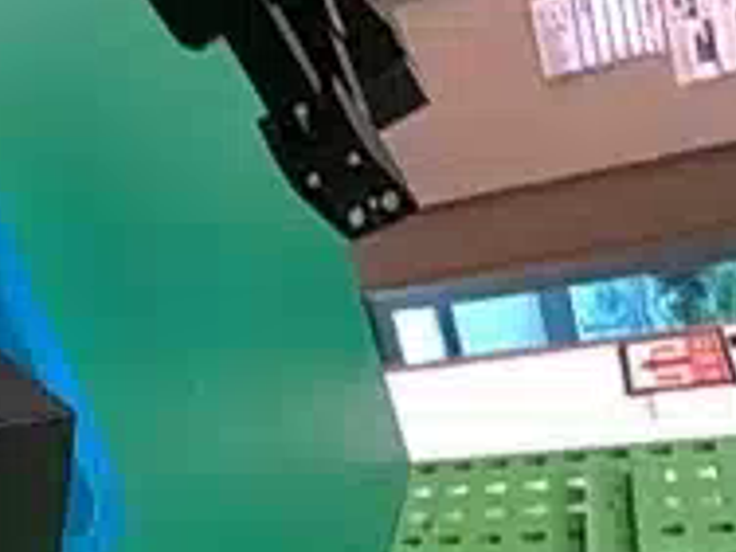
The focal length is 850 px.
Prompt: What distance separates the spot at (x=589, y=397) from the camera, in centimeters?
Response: 145.3

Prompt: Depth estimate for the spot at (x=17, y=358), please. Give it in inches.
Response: 12.6

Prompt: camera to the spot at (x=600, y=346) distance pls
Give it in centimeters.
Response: 158.8

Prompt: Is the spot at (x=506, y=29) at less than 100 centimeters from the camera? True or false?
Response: False.

